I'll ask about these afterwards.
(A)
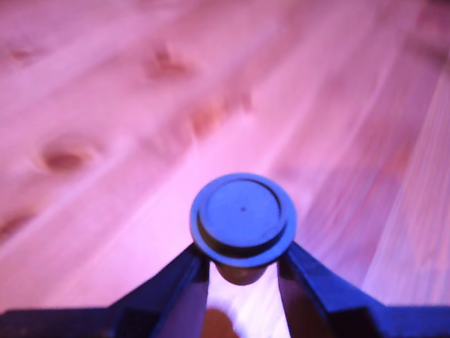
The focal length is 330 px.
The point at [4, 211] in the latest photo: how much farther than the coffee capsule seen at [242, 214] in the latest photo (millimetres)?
98 mm
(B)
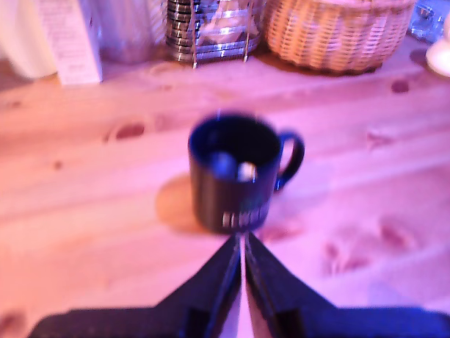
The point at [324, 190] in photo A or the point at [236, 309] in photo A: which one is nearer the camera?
the point at [236, 309] in photo A
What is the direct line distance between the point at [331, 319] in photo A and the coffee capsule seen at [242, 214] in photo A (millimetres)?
43 mm
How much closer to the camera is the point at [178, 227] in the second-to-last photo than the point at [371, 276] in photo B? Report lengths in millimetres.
100 mm
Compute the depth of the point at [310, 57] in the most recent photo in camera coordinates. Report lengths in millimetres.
504 mm
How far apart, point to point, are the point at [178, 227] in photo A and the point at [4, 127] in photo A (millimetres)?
158 mm
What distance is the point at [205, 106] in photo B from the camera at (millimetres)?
463 mm
